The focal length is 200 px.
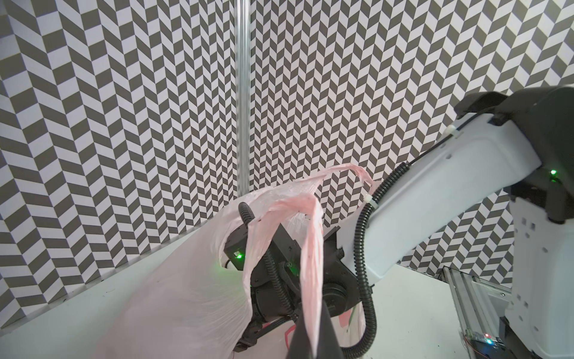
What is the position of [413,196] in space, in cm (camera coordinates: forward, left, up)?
(17.5, -9.5, -0.3)

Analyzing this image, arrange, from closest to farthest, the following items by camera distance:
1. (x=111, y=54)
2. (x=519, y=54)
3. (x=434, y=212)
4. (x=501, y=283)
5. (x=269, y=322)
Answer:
(x=434, y=212)
(x=269, y=322)
(x=111, y=54)
(x=519, y=54)
(x=501, y=283)

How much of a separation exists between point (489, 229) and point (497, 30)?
455 mm

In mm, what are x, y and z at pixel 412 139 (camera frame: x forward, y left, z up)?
(542, -293, 134)

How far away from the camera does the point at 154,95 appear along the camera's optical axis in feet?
1.39

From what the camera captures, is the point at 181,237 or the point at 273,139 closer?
the point at 181,237

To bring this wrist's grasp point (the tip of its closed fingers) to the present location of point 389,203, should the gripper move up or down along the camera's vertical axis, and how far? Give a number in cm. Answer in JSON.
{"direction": "up", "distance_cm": 4.1}

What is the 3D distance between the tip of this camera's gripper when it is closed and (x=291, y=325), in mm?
336

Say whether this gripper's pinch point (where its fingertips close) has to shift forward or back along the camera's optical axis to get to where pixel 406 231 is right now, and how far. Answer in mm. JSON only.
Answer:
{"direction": "forward", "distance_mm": 89}

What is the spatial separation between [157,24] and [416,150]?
64.8cm

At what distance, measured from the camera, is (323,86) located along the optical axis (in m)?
0.57

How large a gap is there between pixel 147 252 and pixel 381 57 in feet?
2.41

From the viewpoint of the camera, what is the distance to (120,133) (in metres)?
0.39

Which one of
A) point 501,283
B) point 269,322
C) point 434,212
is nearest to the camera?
point 434,212

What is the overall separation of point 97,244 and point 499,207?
0.95 m

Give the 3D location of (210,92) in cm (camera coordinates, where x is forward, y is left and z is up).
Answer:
(54.3, 25.3, 25.4)

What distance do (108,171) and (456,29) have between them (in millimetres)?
775

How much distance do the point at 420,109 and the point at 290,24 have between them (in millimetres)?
405

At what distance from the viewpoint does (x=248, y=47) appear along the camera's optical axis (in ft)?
1.95

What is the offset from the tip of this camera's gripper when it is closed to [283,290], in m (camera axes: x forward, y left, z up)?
(0.123, 0.021, -0.049)

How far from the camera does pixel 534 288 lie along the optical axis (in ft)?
0.70

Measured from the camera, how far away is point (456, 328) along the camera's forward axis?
1.366 feet

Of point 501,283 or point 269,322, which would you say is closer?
point 269,322

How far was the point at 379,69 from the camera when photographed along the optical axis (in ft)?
1.69

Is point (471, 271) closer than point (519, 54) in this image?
No

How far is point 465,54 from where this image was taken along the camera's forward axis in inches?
17.81

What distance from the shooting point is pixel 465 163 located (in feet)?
0.53
